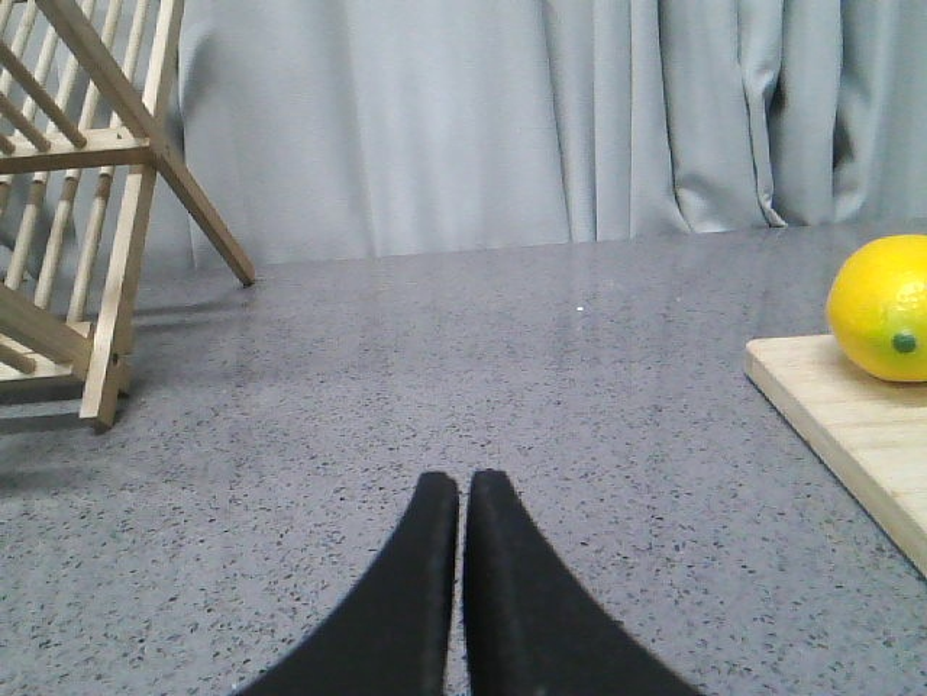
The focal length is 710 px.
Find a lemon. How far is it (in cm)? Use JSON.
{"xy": [882, 308], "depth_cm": 30.0}
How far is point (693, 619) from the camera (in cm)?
22.8
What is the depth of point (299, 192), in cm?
69.2
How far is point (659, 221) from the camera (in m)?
0.697
